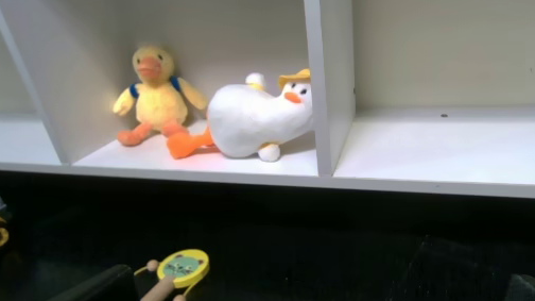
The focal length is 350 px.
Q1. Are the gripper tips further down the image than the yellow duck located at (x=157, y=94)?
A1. yes

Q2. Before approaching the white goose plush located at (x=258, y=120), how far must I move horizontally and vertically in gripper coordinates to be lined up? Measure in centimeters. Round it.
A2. left: 5 cm / down: 5 cm

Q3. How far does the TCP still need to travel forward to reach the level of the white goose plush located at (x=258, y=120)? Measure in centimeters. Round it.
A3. 25 cm

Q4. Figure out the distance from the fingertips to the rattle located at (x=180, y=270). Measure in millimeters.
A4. 275 mm

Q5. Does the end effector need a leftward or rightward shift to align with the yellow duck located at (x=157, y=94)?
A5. left

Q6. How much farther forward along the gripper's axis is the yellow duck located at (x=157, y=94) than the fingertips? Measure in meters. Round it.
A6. 0.36 m

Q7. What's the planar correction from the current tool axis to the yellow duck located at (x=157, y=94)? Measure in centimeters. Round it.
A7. left: 19 cm / down: 5 cm

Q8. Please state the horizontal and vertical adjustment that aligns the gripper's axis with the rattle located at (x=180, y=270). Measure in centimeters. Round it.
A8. left: 12 cm / down: 17 cm

